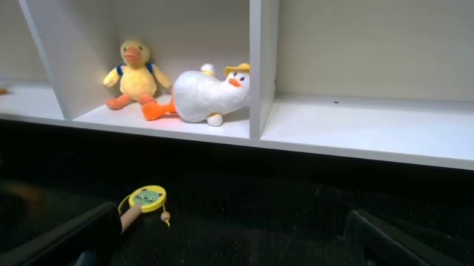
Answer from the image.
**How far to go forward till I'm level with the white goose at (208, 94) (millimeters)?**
Approx. 251 millimeters.

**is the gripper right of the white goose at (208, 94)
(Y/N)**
Y

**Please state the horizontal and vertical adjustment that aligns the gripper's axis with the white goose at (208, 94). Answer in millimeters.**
Shift 43 millimeters to the left and 37 millimeters down.

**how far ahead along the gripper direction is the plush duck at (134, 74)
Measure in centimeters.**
Close to 36.3 centimeters.

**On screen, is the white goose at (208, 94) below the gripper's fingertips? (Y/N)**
N.

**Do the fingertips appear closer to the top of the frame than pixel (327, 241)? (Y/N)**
Y.

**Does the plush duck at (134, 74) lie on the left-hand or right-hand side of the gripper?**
It's left for the plush duck at (134, 74).

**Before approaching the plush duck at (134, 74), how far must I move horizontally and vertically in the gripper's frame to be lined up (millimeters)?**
In the end effector's frame, pointing the fingers straight at the plush duck at (134, 74) calls for a shift of 191 millimeters to the left and 36 millimeters down.

